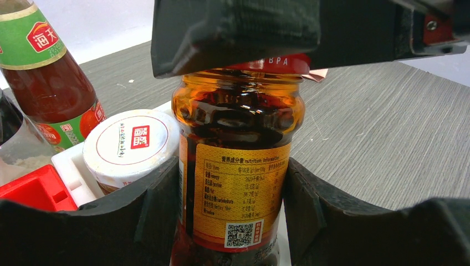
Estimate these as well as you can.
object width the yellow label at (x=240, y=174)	1.6 in
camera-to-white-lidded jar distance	5.9 in
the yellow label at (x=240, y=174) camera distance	3.9 in
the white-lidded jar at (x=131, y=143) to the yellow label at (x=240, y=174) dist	3.4 in
